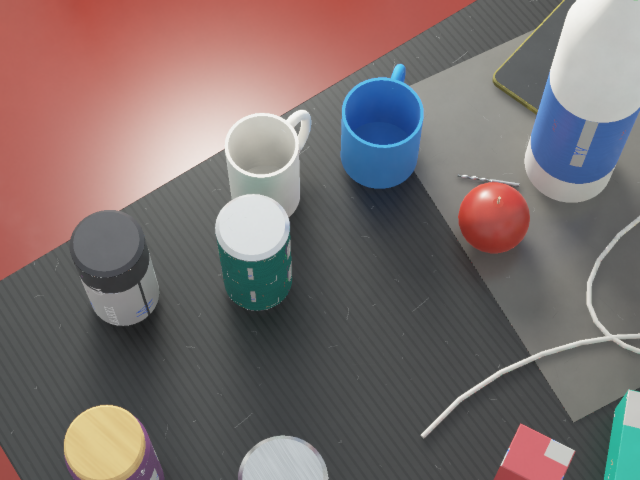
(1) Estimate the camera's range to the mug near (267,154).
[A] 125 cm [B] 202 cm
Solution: A
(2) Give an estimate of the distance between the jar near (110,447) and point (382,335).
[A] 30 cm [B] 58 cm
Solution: A
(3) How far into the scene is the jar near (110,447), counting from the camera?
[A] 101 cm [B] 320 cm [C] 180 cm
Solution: A
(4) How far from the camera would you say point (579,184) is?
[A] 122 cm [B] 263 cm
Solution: A
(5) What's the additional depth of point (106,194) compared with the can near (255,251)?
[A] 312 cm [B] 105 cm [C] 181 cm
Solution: B
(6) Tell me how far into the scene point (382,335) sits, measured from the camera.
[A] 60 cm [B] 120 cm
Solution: B
